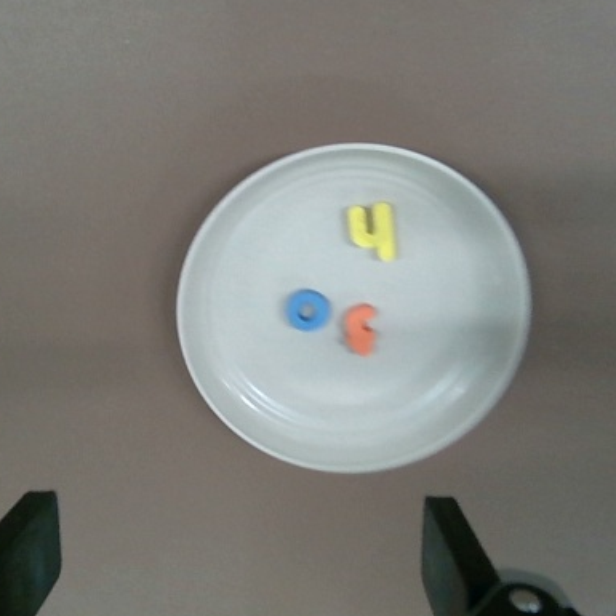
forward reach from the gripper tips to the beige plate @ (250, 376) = 215 millimetres.
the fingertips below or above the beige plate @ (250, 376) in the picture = Below.
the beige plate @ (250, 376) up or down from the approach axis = Down.
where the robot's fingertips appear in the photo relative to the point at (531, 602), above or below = Above.
